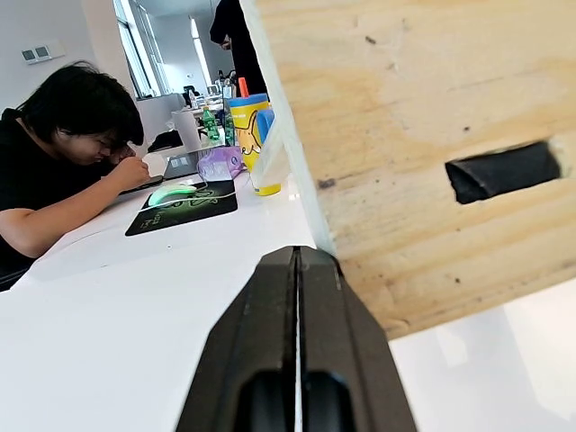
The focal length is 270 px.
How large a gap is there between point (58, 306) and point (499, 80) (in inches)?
20.92

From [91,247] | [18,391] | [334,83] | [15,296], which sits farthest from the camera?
[91,247]

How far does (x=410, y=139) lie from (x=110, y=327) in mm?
395

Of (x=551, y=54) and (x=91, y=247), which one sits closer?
(x=551, y=54)

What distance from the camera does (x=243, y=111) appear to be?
0.562m

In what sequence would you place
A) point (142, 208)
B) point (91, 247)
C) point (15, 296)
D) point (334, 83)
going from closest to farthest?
1. point (334, 83)
2. point (15, 296)
3. point (91, 247)
4. point (142, 208)

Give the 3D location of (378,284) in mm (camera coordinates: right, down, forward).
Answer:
(29, 17, 92)

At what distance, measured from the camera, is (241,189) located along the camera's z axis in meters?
0.721

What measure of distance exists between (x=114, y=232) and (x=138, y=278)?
239 millimetres

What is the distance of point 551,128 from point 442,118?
0.042 m

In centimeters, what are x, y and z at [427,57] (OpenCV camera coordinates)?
(4.5, -6.0, 9.1)

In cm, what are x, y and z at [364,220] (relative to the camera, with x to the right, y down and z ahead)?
(2.4, -0.5, 9.0)

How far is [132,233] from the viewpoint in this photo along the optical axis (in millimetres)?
579

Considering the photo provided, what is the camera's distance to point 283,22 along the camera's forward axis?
8.6 cm

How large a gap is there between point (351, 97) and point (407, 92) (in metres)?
0.019

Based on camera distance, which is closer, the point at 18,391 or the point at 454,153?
the point at 454,153

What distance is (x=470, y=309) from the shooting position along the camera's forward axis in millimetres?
96

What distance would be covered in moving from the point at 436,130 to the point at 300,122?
0.152 feet

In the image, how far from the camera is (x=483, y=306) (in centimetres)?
9.6

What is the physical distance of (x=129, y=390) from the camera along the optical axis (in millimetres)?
263

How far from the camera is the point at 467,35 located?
9.2cm

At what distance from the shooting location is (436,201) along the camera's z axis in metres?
0.093
